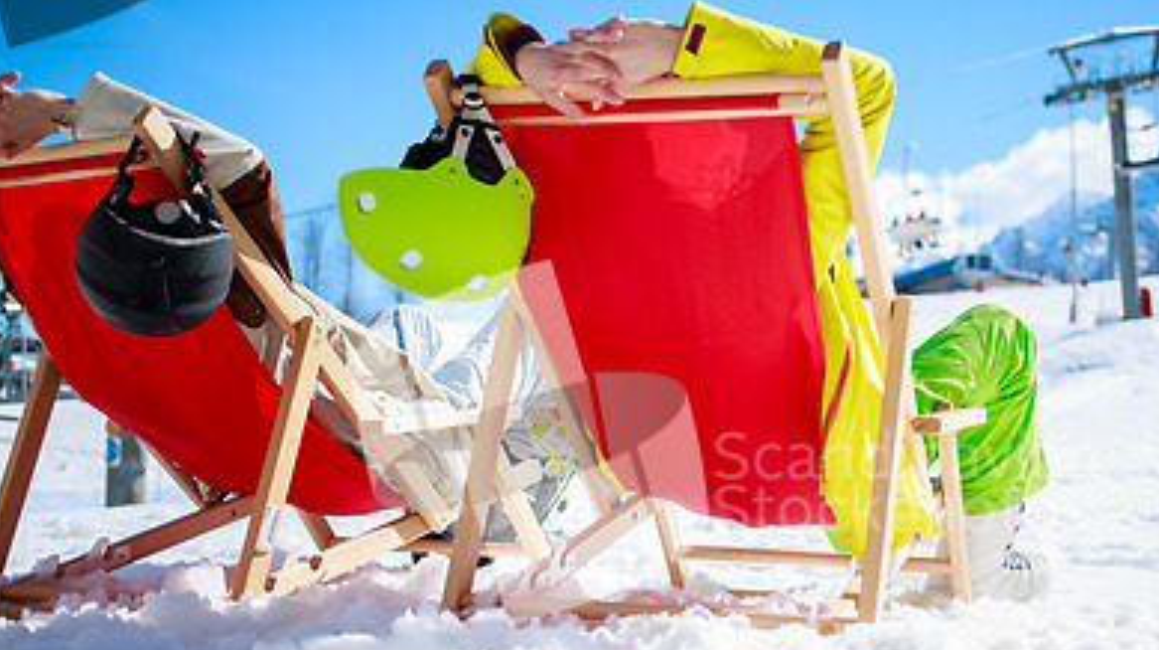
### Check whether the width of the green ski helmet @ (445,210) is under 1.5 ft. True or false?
true

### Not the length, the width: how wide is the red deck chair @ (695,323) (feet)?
2.0 ft

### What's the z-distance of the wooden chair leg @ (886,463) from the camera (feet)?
5.7 ft

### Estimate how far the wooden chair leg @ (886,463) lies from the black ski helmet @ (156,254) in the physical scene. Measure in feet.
3.6 ft

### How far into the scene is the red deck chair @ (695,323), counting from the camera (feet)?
6.0 ft

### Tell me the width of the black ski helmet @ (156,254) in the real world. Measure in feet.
0.7 ft

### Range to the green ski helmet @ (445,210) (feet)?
5.5 ft

